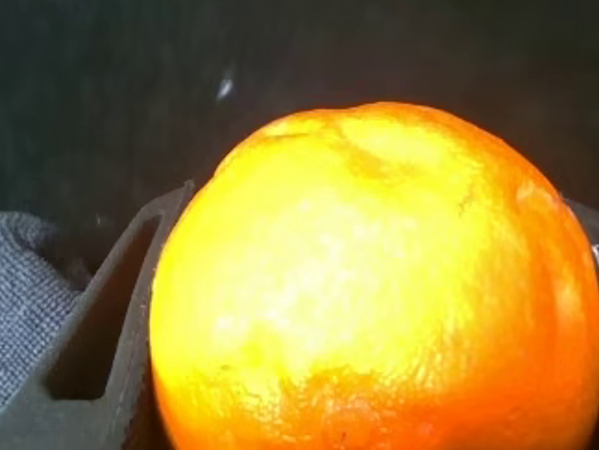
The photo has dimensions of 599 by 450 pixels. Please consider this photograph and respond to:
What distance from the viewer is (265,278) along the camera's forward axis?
72mm

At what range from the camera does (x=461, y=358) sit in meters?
0.07

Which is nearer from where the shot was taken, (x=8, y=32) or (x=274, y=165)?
(x=274, y=165)

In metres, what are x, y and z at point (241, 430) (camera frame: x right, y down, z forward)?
(-0.007, 0.024, 0.071)

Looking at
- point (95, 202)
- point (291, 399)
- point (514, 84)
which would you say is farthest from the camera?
point (95, 202)

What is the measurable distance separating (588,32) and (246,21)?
8.0 cm

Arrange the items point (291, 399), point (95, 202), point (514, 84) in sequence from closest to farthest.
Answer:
point (291, 399), point (514, 84), point (95, 202)

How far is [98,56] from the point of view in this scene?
0.527 ft

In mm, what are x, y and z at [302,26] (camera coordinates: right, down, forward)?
(1, -48, 148)

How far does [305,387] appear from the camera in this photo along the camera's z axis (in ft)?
0.22

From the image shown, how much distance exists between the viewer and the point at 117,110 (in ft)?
0.53

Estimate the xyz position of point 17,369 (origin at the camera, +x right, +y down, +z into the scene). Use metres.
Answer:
(-0.059, 0.030, 0.127)

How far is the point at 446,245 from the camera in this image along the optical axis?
2.77 inches

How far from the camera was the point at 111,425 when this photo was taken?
7.5 cm

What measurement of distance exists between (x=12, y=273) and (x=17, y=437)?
6.2 centimetres

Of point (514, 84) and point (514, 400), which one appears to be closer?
point (514, 400)

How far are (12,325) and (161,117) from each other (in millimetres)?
63

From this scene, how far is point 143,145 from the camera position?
16.0 cm

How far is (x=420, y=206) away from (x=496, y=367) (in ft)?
0.07

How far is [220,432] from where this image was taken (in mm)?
73

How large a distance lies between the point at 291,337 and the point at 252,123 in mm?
93
